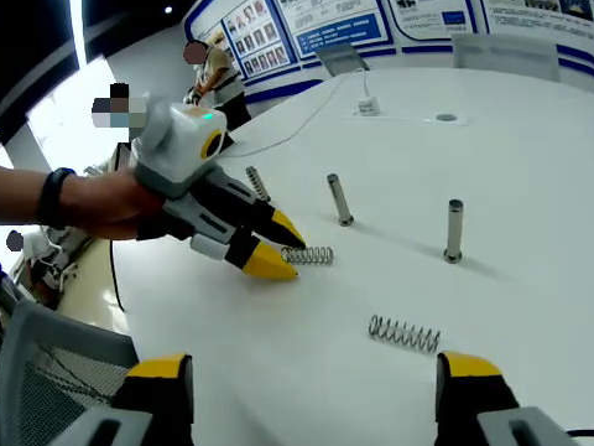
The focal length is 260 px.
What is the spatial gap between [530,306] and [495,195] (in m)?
0.139

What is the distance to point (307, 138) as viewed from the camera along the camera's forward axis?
52.1 cm

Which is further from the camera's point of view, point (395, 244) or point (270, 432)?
point (395, 244)

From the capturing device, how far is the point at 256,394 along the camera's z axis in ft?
0.536

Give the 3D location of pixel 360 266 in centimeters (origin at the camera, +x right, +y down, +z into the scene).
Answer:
(5.6, 3.9, 22.4)

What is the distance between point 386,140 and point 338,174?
114 millimetres

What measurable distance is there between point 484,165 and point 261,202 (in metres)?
0.279

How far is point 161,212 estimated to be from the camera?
0.193 m

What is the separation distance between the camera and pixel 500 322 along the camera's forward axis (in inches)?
5.21

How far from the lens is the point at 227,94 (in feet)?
7.090

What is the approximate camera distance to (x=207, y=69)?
6.453 feet

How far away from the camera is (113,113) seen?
5.00 inches

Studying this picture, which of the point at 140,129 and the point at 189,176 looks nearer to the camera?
the point at 140,129

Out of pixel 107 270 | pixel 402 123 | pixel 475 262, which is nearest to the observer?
pixel 475 262

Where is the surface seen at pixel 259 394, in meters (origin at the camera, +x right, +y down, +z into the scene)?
(-0.031, 0.128, 0.163)

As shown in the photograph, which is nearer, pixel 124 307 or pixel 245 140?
pixel 124 307

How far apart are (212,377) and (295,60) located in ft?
10.294

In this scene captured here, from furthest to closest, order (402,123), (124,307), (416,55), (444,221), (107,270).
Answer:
(107,270) → (416,55) → (402,123) → (124,307) → (444,221)

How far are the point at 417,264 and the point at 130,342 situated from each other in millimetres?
347

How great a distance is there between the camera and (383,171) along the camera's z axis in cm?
32.8

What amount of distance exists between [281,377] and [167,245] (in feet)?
1.019

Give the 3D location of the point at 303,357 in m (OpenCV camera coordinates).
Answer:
(0.004, 0.101, 0.177)

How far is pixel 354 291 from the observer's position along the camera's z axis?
20.7 centimetres
